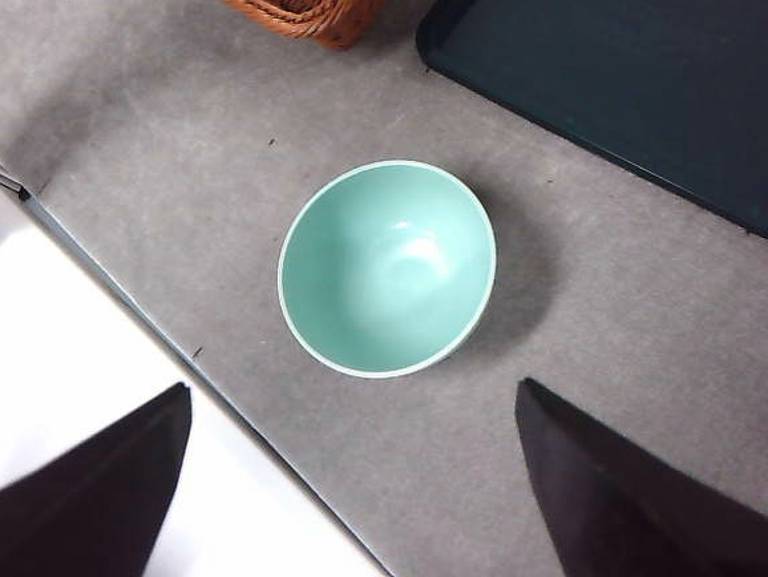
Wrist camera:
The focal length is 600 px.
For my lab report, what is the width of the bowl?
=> 4.6 in
